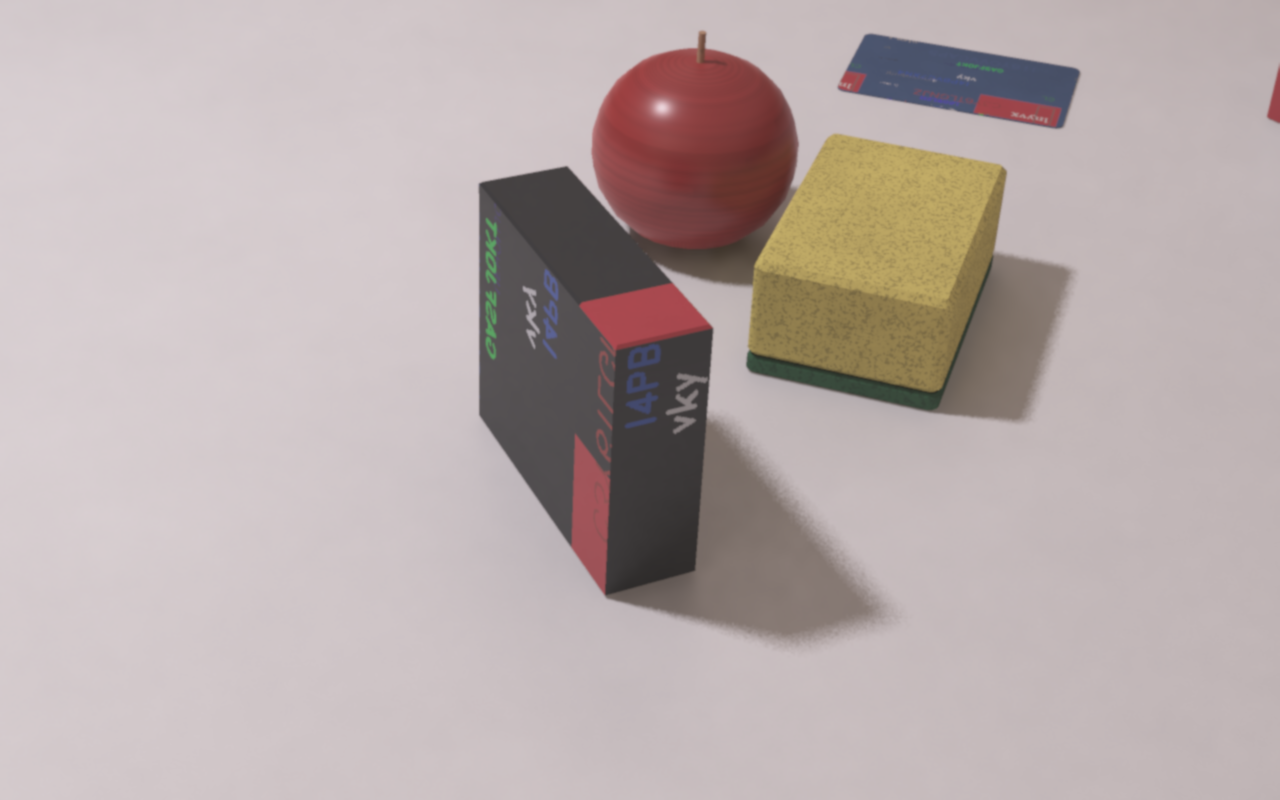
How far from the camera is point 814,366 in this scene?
619 mm

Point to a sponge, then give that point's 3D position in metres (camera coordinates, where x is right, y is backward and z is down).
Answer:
[876,271], at (0.069, -0.603, -0.037)

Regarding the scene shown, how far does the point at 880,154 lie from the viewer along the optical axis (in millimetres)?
663

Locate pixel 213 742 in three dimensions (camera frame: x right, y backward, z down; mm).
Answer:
(-101, -488, 81)

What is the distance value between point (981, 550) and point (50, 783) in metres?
0.248

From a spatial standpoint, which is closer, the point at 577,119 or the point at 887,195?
the point at 887,195

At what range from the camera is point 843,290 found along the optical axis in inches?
23.59

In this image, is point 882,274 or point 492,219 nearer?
point 492,219

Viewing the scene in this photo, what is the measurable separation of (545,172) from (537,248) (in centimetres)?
4.0

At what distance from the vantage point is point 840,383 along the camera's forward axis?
617 mm

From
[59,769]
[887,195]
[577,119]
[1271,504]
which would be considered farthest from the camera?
[577,119]

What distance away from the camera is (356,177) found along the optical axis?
2.344 ft

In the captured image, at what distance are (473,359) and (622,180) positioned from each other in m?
0.079

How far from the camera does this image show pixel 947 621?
535 mm

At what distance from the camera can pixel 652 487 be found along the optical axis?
523 mm

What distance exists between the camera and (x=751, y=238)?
27.24 inches

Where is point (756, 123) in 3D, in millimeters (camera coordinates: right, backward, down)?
(37, -649, -87)

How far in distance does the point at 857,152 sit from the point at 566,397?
178mm
